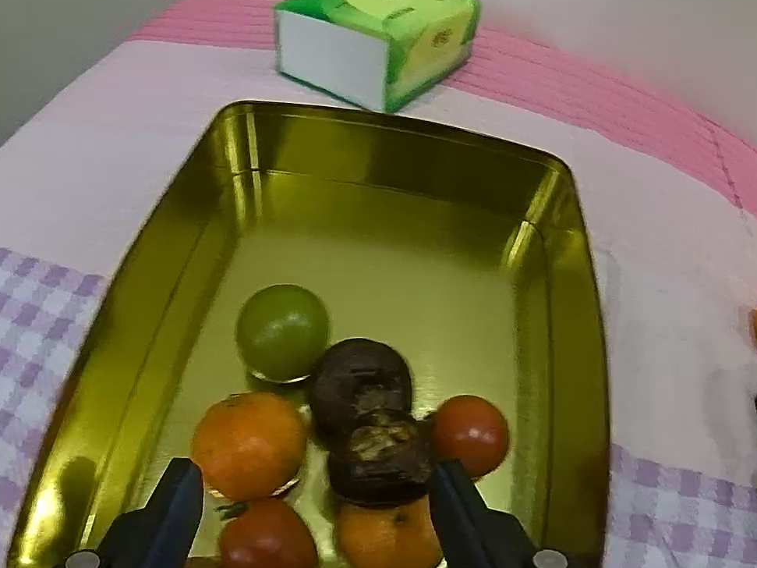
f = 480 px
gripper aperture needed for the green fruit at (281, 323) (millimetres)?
around 34 millimeters
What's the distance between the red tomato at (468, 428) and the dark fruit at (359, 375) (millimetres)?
around 42 millimeters
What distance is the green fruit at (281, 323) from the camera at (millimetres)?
around 174 millimeters
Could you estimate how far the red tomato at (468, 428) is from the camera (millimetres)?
around 159 millimeters
